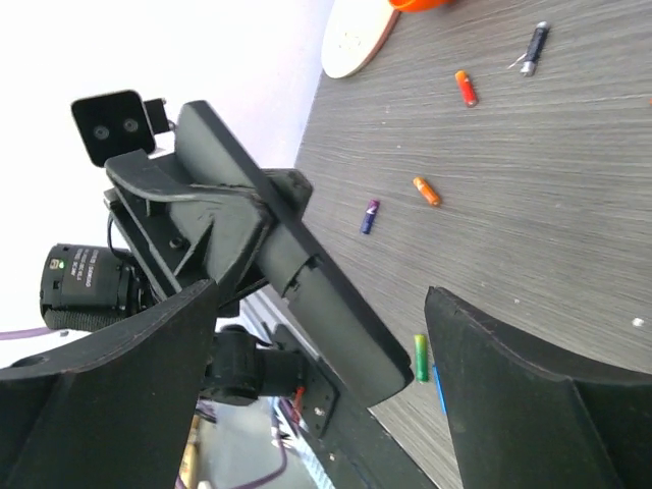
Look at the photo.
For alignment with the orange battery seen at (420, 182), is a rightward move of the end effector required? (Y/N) Y
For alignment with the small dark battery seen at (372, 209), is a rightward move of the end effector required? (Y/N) Y
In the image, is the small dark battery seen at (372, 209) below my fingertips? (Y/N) N
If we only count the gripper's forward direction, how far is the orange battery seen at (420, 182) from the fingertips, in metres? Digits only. 0.235
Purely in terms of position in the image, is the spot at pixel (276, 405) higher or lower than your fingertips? lower
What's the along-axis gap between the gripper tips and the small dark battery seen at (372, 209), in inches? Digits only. 10.3
